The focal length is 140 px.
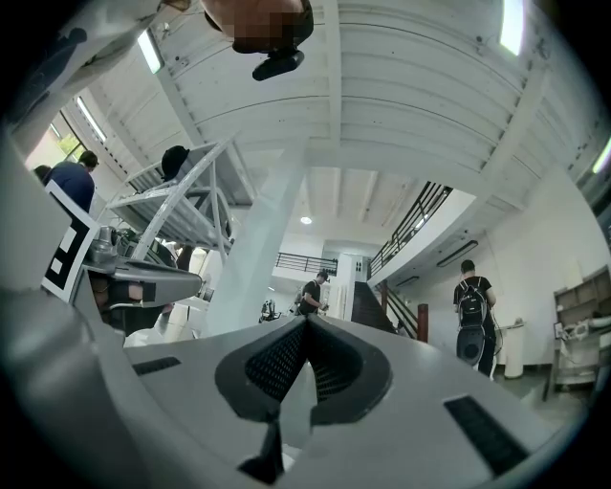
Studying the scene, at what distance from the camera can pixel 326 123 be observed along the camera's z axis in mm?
1263

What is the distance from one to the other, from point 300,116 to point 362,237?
5174mm

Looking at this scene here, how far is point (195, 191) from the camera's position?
2.454 feet

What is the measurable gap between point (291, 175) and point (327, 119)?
2.717ft

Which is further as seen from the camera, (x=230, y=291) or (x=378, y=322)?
(x=378, y=322)

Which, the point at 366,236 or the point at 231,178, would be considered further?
the point at 366,236

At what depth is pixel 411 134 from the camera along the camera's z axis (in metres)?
1.105

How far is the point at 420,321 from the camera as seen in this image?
205.2 centimetres

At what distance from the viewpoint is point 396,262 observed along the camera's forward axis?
3.359m

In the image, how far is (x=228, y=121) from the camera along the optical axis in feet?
4.340

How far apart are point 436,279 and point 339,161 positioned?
3953 millimetres

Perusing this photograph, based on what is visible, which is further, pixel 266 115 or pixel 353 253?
pixel 353 253

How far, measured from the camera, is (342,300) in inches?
105.76

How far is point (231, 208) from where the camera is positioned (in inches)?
46.88

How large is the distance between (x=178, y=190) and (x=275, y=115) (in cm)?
143.1

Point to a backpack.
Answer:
(470, 309)

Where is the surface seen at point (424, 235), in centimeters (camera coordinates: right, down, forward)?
(230.5, -16.7, 234.4)

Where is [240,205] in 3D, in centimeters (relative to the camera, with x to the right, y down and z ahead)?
(-56.7, -34.2, 117.8)
